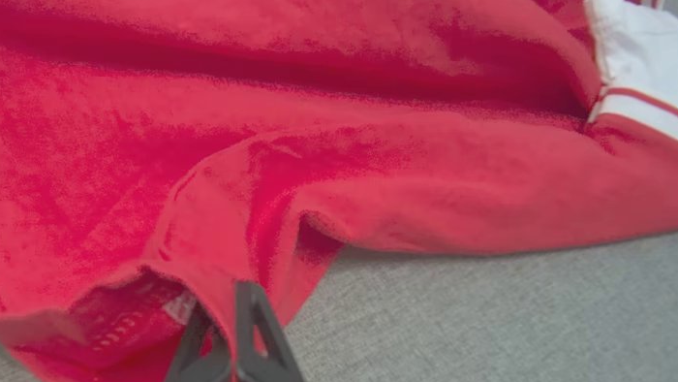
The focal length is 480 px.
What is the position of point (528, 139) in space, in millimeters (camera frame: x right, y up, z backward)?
(68, 18, -193)

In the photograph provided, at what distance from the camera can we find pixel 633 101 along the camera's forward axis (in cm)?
22.5

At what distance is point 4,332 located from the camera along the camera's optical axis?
0.104 m

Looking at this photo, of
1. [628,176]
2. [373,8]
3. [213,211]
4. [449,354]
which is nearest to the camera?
[213,211]

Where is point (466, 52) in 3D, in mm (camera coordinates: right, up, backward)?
(48, 53, -203)

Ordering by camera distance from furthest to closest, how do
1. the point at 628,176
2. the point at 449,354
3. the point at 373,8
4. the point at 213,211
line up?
the point at 628,176, the point at 373,8, the point at 449,354, the point at 213,211

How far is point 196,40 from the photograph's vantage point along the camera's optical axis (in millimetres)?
161

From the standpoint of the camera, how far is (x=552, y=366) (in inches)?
6.84

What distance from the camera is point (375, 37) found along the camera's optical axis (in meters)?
0.186

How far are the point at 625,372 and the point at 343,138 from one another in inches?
5.06

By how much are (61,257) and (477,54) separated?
17.1 cm

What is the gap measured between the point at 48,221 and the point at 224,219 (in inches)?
2.32

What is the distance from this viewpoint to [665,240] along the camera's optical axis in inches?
8.77

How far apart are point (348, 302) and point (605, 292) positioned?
0.103m

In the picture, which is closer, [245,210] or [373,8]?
[245,210]

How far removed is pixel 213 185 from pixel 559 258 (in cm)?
13.6

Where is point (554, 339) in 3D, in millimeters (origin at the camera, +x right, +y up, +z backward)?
(74, -52, -179)

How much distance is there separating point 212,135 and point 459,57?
10.4 centimetres

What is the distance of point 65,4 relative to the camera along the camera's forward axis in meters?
0.141

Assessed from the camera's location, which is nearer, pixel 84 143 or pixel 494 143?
pixel 84 143

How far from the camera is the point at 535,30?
0.205 meters

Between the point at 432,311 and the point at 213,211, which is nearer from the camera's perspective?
the point at 213,211

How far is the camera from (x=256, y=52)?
17.2 cm
